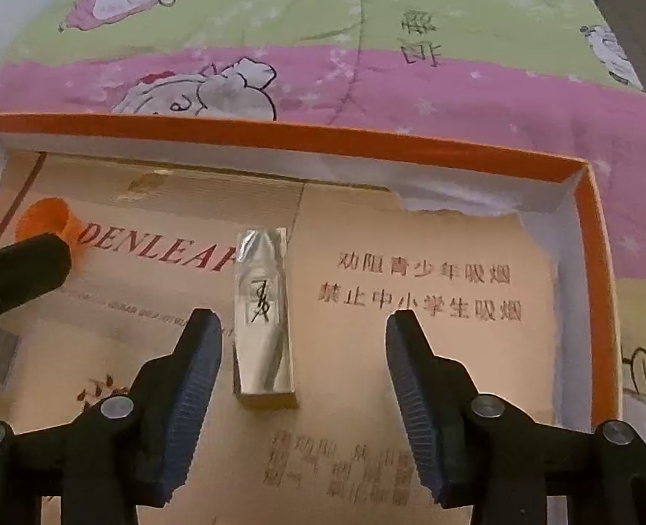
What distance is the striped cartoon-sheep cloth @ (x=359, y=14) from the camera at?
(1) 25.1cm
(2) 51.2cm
1
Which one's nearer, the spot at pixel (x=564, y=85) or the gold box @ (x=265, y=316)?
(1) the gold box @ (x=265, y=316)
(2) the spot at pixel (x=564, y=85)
1
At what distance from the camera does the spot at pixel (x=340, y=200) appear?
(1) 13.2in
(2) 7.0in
2
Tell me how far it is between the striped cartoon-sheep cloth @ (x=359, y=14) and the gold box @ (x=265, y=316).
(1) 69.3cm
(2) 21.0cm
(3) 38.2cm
2
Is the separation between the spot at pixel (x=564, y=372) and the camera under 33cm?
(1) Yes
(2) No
1
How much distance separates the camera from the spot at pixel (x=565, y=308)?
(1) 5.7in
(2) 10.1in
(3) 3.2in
1
